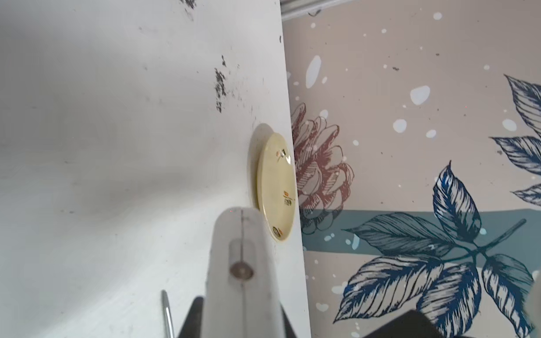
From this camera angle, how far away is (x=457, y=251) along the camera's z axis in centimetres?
57.8

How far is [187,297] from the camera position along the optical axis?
260 millimetres

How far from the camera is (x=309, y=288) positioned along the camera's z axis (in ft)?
2.270

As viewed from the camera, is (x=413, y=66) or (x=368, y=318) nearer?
(x=413, y=66)

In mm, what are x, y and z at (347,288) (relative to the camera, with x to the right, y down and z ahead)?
(153, 227, 659)

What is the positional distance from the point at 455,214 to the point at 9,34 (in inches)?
25.42

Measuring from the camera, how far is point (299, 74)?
0.649 m

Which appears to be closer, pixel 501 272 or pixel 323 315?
pixel 501 272

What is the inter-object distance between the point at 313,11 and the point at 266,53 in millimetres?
218

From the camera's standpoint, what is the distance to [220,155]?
326 millimetres

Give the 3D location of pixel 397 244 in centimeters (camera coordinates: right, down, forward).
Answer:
(23.7, 13.1, 61.3)

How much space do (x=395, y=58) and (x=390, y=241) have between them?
327 mm

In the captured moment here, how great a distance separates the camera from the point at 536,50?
511 millimetres

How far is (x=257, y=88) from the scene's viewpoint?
441mm

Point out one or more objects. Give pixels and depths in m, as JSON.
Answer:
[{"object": "yellow plate", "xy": [275, 185], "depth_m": 0.480}]

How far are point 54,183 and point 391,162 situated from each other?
0.568 metres

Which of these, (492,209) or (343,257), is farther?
(343,257)

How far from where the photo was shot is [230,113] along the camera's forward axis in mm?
356
